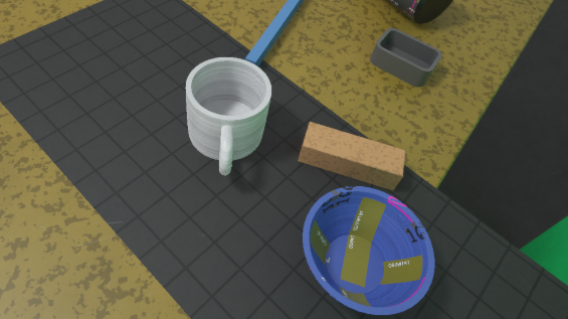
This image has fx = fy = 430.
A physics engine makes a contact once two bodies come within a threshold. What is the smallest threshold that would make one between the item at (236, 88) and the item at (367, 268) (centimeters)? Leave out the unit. 7.2
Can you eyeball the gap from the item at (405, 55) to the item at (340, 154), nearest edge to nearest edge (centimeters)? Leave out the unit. 11.7
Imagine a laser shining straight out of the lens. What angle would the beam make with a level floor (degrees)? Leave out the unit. 55
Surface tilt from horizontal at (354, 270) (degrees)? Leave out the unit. 0
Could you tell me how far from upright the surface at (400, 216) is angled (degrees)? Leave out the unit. 23
